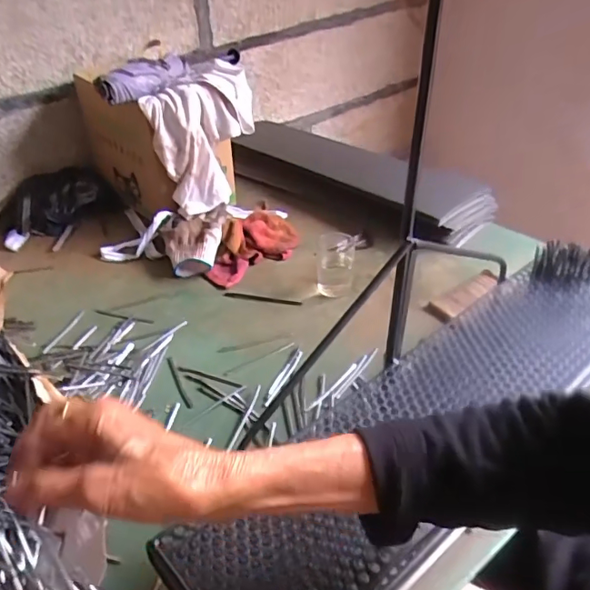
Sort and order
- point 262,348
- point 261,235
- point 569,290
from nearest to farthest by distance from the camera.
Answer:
point 569,290, point 262,348, point 261,235

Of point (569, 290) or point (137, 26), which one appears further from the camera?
point (137, 26)

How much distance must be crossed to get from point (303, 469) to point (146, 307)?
1.857 ft

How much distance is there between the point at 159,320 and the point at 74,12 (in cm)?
75.9

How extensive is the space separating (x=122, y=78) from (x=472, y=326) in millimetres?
669

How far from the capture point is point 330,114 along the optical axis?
1.75 meters

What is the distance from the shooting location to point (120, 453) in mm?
289

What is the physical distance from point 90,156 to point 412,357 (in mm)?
876

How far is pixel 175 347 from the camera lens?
735mm

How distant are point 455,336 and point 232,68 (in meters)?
0.64

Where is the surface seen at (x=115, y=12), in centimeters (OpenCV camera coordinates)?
(-40.1, -62.9, 115.9)

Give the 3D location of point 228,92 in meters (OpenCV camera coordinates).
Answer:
(-0.120, -0.362, 0.942)

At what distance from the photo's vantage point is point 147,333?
0.77m

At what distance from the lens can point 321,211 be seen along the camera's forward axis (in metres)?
1.04

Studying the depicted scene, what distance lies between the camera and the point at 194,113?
34.81 inches

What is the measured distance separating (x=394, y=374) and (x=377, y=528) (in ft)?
0.75

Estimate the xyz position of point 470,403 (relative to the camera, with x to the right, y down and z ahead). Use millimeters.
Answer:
(170, 106, 522)

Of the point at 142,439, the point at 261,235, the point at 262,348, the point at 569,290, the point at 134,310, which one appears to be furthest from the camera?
the point at 261,235

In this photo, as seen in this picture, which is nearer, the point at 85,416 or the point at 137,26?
the point at 85,416

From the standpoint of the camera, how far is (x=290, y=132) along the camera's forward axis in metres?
1.18

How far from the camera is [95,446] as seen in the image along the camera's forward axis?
0.29m

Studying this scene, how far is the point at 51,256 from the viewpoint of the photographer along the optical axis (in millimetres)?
983

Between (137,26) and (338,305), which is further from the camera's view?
(137,26)
